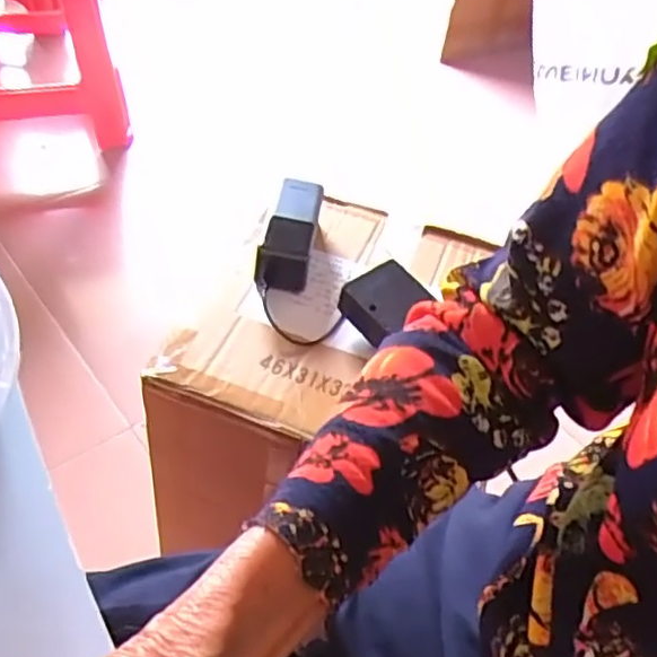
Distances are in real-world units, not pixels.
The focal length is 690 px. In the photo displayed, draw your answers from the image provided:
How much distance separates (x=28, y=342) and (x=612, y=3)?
1.173 metres

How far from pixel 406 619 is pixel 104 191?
52.82 inches

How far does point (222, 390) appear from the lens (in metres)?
0.616

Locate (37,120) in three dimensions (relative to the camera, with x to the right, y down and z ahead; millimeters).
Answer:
(-624, -447, 1480)

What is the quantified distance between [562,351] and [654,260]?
0.062 metres

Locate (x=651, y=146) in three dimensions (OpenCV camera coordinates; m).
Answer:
(0.118, -0.067, 0.254)

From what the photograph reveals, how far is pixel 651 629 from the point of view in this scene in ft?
0.892

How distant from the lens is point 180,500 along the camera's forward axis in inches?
30.60

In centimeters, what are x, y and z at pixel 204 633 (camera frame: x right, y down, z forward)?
(-3.7, 9.0, 20.6)

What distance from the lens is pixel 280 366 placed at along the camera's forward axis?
2.112 feet

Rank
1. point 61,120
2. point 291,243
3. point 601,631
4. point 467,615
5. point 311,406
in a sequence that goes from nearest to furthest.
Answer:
point 601,631 → point 467,615 → point 311,406 → point 291,243 → point 61,120

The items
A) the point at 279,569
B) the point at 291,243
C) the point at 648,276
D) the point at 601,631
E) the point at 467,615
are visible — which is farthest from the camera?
the point at 291,243

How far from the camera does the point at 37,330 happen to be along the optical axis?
4.243ft

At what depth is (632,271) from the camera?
26.2cm

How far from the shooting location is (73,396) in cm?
135.2

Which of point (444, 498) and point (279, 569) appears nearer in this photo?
point (279, 569)

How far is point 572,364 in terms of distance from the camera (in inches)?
11.96

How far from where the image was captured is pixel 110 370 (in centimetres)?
201.3

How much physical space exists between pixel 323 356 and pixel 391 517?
15.32 inches

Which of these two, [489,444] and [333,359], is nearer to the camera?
[489,444]

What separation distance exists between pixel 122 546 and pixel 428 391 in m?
0.967

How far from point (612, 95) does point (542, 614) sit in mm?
1082

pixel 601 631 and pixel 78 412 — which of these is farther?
pixel 78 412
